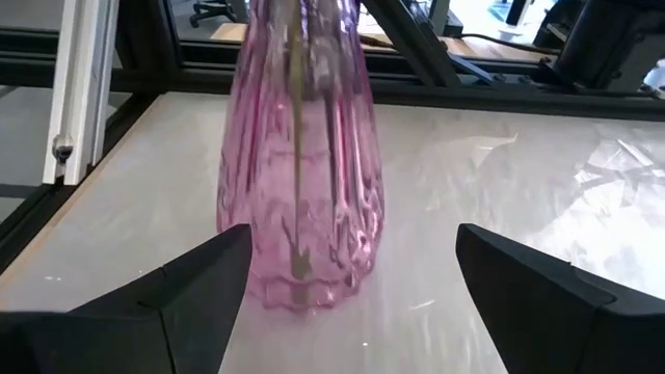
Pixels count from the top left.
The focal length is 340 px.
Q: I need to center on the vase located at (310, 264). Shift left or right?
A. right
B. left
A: B.
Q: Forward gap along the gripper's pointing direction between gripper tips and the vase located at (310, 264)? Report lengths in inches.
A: 0.6 in
